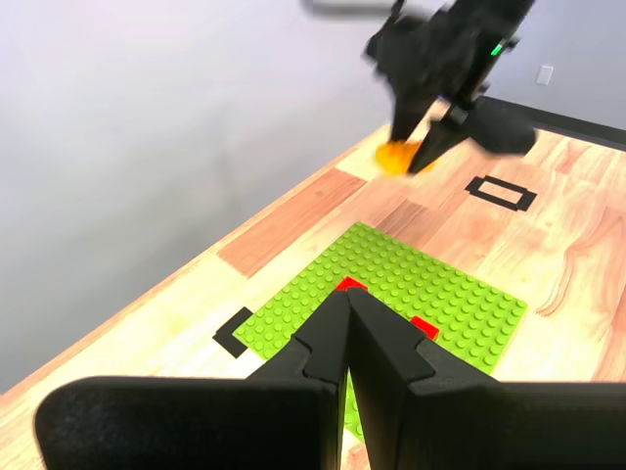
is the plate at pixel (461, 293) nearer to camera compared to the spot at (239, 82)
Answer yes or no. yes
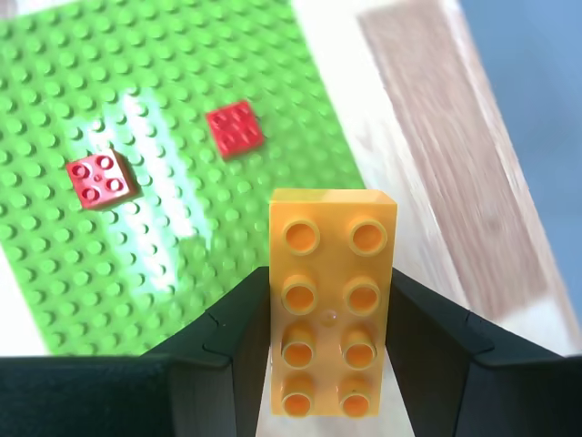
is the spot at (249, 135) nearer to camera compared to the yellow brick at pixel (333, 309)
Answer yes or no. no
